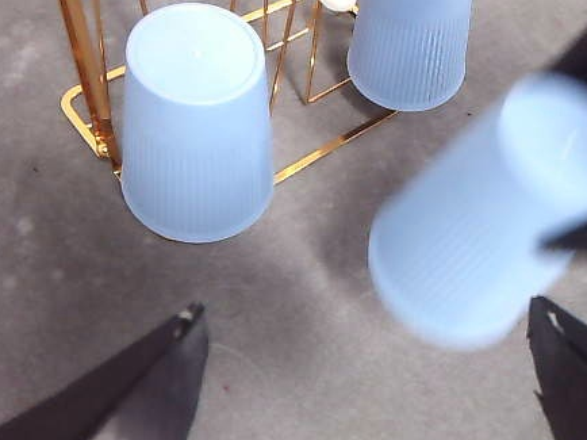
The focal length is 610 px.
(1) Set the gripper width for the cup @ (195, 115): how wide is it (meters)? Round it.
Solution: 0.07 m
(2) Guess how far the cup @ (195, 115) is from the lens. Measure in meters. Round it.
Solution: 0.26 m
